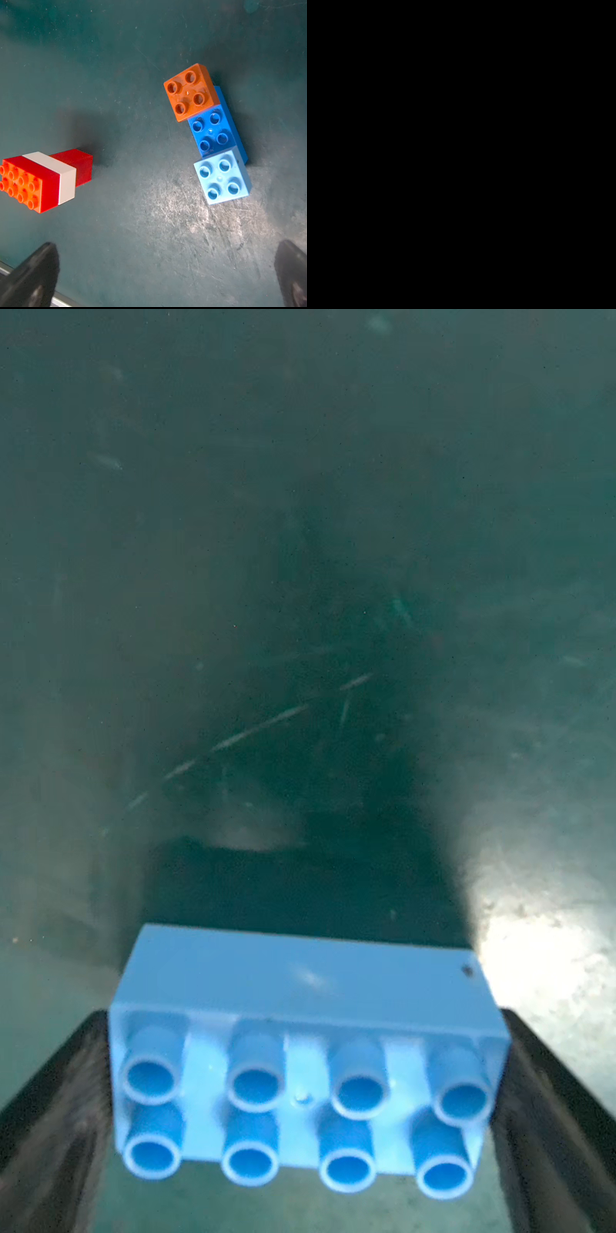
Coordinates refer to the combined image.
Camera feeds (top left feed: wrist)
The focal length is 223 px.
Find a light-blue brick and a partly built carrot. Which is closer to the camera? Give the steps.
Light-blue brick: at (222, 175), depth ≈ 16.4 cm
Partly built carrot: at (45, 175), depth ≈ 21.2 cm
Depths: 16.4 < 21.2
Answer: light-blue brick
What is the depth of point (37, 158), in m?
0.24
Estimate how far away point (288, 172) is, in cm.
17.9
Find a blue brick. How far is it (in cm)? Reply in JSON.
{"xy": [213, 131], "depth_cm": 18.3}
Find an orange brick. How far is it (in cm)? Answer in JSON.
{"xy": [188, 91], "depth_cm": 17.1}
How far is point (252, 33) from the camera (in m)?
0.18
